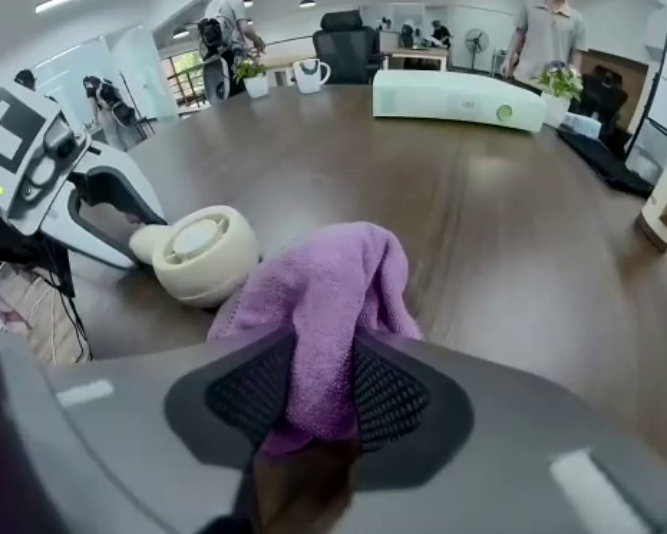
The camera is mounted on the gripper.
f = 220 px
distance from camera to point x=148, y=132 = 121.1 inches
distance from camera to point x=462, y=96 = 10.2 inches
distance from camera to point x=357, y=23 = 40.5 inches
